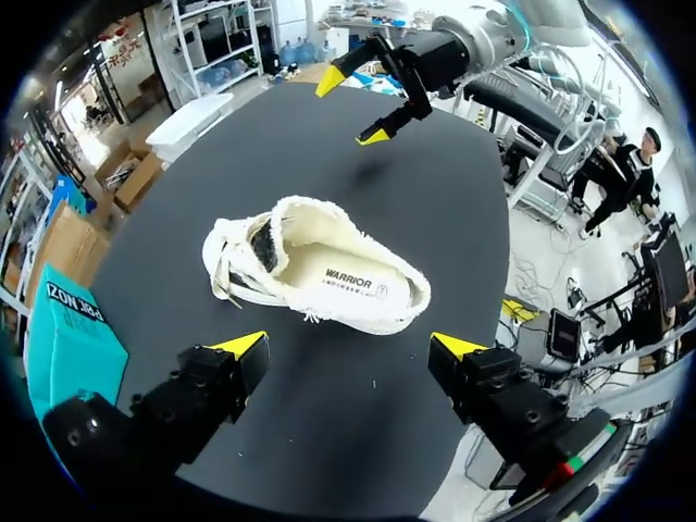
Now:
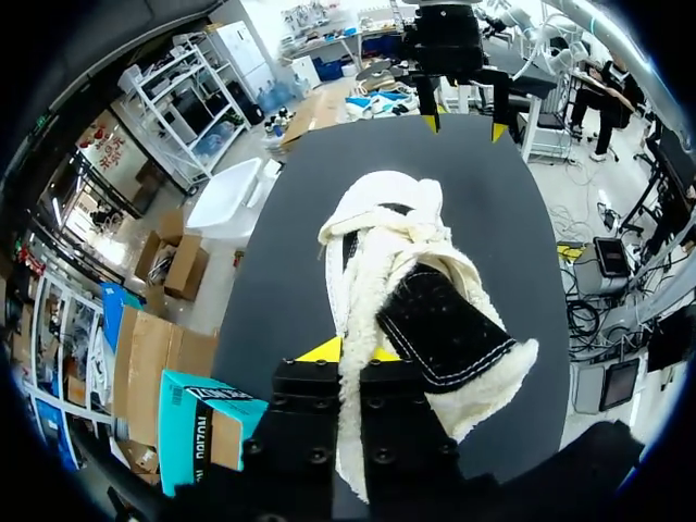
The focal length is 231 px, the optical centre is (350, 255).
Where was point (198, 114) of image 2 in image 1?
[217, 44]
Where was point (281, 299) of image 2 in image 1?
[158, 229]
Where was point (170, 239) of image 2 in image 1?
[139, 153]
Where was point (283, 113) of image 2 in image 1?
[292, 68]
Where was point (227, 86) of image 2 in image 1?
[258, 28]
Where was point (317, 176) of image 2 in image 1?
[260, 119]
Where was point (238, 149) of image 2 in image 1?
[241, 90]
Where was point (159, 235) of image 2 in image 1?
[131, 146]
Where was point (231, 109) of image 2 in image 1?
[251, 50]
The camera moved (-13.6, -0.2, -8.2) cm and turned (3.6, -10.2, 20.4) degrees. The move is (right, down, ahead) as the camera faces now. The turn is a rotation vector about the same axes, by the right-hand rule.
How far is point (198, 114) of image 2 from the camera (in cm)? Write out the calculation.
Same point in image 1: (217, 44)
Lens distortion: too large to triangulate
Depth by eye: about 199.2 cm
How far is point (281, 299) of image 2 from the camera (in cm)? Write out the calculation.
Same point in image 1: (158, 229)
Lens distortion: too large to triangulate
Depth by eye: about 43.6 cm
